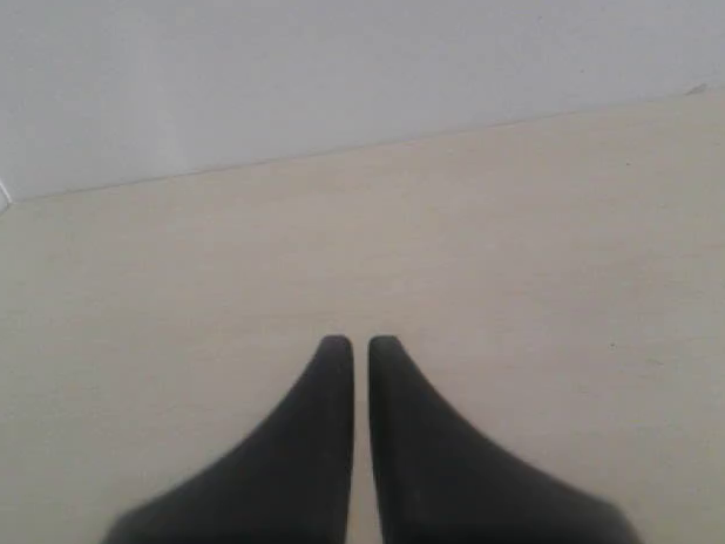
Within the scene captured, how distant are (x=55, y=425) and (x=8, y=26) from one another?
0.364 metres

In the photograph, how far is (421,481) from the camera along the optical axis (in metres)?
0.064

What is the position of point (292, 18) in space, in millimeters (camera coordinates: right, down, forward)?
(-63, -230, 515)

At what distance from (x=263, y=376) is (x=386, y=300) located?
3.95 inches

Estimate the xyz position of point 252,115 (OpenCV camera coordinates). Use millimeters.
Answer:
(-109, -156, 570)

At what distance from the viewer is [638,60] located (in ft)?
1.871

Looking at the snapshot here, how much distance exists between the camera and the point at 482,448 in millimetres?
73

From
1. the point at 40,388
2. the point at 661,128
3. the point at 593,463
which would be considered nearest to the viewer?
the point at 593,463

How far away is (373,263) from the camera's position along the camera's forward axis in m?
0.443

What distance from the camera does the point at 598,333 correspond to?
13.99 inches

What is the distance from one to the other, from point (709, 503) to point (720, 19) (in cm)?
48.7

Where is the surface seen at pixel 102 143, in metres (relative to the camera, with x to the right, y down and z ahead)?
(-0.260, -0.129, 0.577)

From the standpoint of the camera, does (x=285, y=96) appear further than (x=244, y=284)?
Yes

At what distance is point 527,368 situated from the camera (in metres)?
0.340

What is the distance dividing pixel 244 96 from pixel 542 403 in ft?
1.315

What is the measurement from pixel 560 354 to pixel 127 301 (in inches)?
12.33

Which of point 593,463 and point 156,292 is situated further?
point 156,292

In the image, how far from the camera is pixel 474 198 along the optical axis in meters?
0.499

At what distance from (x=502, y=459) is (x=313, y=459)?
0.87 inches

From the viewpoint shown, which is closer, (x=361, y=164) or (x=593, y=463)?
(x=593, y=463)

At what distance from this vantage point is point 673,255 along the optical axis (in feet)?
1.338

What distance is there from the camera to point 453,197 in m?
0.505

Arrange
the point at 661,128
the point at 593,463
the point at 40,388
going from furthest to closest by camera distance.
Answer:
the point at 661,128 > the point at 40,388 > the point at 593,463
